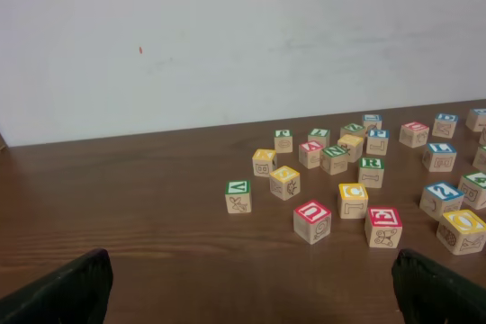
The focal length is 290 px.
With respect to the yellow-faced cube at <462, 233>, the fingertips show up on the left side of the frame.
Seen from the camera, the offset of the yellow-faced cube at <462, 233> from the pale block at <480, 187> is 0.06 m left, 0.04 m down and 0.05 m back.
